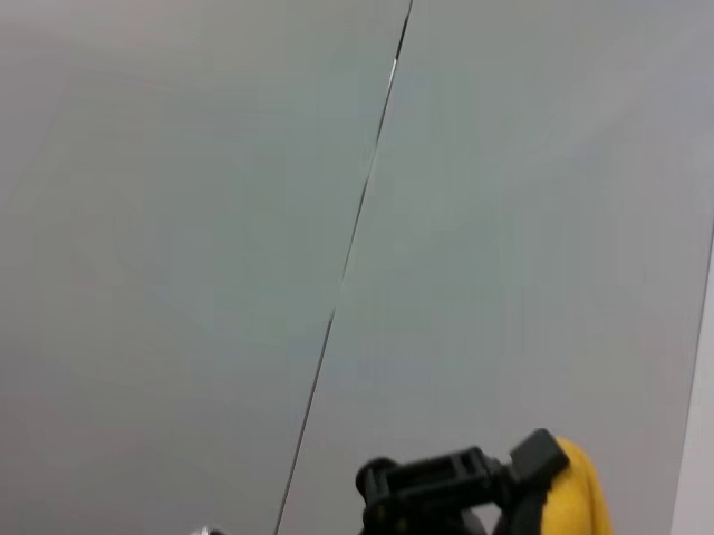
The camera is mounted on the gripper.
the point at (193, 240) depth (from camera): 24.3 inches.
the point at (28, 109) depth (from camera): 23.9 inches.
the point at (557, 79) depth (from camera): 28.8 inches.
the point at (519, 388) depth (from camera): 26.4 inches.
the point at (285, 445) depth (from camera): 23.7 inches.
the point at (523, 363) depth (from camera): 26.6 inches.
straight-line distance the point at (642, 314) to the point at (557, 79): 10.6 inches.
